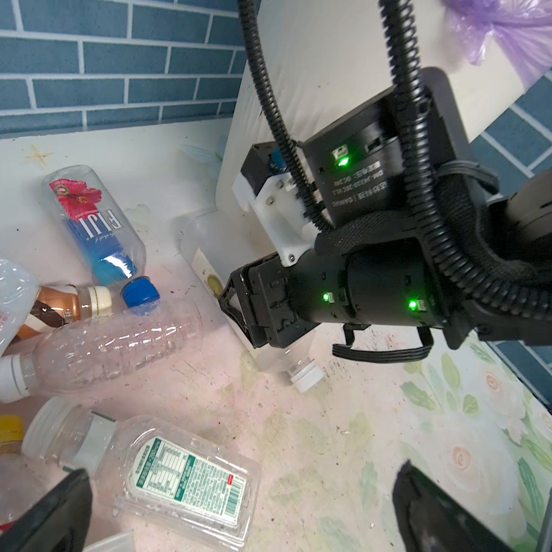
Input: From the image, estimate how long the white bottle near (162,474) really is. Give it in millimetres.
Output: About 165 mm, I think.
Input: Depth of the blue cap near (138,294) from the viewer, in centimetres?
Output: About 29.1 cm.
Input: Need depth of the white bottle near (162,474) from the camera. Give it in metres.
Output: It's roughly 0.208 m from the lens.
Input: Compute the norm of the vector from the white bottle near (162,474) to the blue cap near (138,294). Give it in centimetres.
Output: Roughly 14.8 cm.
